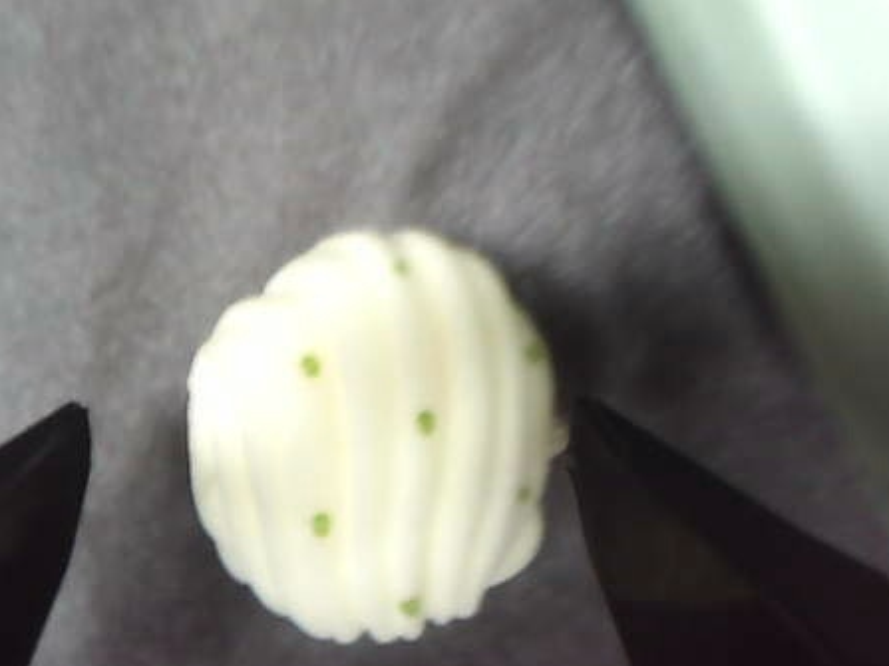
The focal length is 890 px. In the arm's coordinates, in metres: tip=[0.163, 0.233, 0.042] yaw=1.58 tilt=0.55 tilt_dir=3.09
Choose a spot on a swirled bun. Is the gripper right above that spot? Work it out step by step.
Swirled bun: pixel (370, 428)
Going straight down, the gripper lands at: (337, 431)
Offset right in the picture ≈ 0.004 m
Offset up in the picture ≈ 0.000 m
Picture right, in the arm's axes = (cos(yaw), sin(yaw)) = (cos(1.58), sin(1.58)) = (-0.009, 1.000)
Picture up, in the arm's axes = (-sin(yaw), cos(yaw)) = (-1.000, -0.009)
Move = offset right × picture right + offset up × picture up = 0.004 × (-0.009, 1.000) + 0.000 × (-1.000, -0.009) = (0.000, 0.004) m
Goal = tip + move = (0.163, 0.233) + (0.000, 0.004) = (0.163, 0.237) m
Distance to move = √(0.000² + 0.004²) = 0.004 m
Lined up (within 0.02 m)? 0.004 < 0.02, so yes
